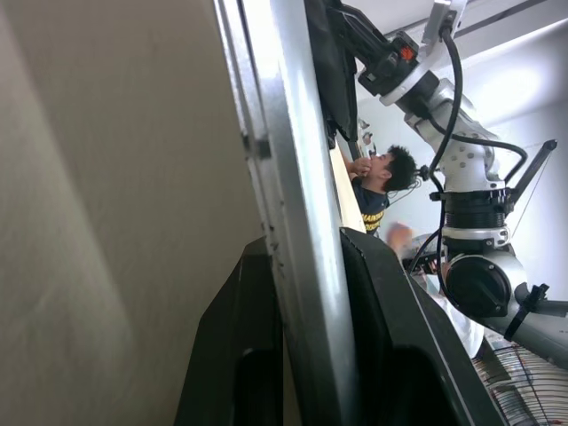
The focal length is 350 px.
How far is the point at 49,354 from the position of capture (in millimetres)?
74

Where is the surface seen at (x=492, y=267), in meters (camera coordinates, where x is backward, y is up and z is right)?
(-0.340, -0.055, 0.206)

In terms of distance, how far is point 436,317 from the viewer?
2.48 inches

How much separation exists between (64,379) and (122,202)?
43 millimetres

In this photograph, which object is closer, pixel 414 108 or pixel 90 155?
pixel 90 155

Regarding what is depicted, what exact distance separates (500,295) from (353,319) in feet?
1.13

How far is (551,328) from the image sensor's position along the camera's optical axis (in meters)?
0.33

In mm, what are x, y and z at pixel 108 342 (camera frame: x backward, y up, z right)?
(-80, -30, -40)

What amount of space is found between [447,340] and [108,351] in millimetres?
72

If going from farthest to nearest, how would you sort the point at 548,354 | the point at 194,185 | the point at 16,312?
the point at 548,354, the point at 194,185, the point at 16,312

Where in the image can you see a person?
[382, 177]

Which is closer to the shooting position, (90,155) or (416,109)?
(90,155)

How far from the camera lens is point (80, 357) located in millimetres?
76

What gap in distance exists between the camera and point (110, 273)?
86 mm

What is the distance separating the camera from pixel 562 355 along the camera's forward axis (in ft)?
1.06

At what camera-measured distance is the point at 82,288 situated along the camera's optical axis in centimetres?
8.2

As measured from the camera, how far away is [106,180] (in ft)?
0.31

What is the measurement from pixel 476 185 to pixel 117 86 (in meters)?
0.34
